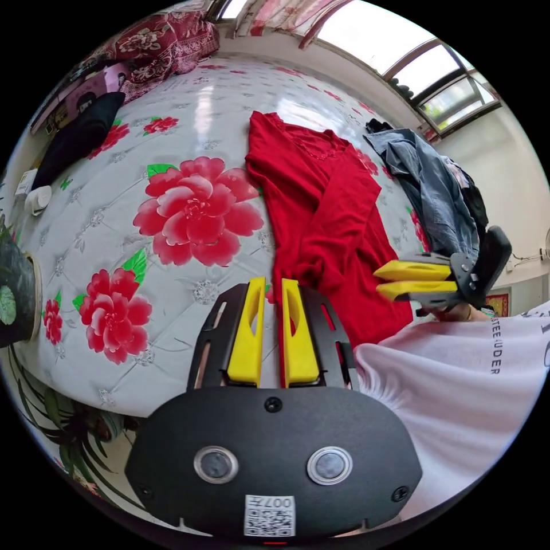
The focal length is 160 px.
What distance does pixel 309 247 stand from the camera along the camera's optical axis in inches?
10.31

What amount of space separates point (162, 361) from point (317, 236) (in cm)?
30.5

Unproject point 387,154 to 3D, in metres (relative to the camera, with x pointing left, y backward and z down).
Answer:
(-0.460, -0.457, -0.524)

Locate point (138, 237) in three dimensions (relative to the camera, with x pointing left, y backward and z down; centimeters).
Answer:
(20.2, -17.7, -6.0)

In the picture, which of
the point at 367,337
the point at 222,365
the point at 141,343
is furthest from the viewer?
the point at 367,337

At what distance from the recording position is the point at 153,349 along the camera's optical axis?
160 millimetres

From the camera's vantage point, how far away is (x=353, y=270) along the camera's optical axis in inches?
11.41

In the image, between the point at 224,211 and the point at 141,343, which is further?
the point at 224,211

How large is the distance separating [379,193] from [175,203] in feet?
1.781

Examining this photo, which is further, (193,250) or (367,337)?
(367,337)

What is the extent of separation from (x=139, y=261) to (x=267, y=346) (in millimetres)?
217

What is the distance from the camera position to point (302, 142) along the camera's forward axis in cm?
31.9

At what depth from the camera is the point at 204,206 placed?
0.713 feet

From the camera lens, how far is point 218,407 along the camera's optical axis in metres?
0.043

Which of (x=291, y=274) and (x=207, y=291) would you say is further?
(x=291, y=274)

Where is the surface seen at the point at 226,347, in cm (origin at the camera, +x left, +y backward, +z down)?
(2.5, -7.0, 3.2)

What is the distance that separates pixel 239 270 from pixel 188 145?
27.6 centimetres

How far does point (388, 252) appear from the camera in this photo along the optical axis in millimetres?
345

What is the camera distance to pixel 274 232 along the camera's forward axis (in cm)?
24.9

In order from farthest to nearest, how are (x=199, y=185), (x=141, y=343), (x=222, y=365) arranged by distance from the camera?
(x=199, y=185), (x=141, y=343), (x=222, y=365)

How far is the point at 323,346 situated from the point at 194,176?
0.979 feet

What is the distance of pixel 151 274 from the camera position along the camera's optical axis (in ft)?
0.587
